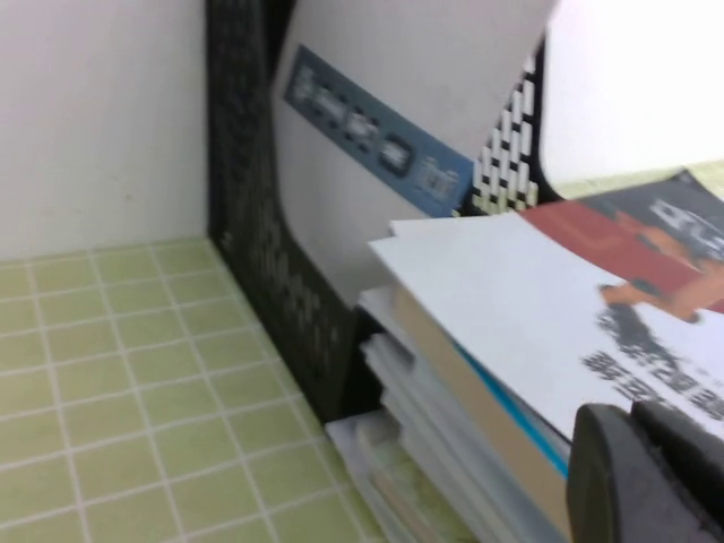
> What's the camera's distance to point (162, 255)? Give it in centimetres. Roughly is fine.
approximately 62 centimetres
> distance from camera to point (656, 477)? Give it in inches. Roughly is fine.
approximately 3 inches
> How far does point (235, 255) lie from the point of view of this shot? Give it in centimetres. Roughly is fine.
approximately 60 centimetres
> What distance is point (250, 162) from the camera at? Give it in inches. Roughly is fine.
approximately 20 inches
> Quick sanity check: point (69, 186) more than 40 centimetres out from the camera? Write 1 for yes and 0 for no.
1
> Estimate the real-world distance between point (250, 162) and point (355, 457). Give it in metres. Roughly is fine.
approximately 0.23 metres
